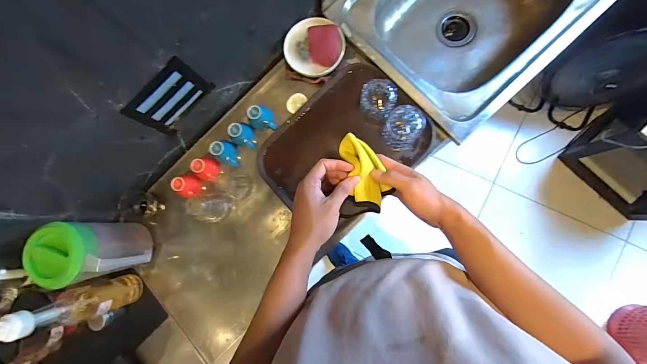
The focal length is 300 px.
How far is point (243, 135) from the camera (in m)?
0.75
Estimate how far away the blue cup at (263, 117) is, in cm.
75.9
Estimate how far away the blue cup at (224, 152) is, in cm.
76.3
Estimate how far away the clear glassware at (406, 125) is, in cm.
70.5
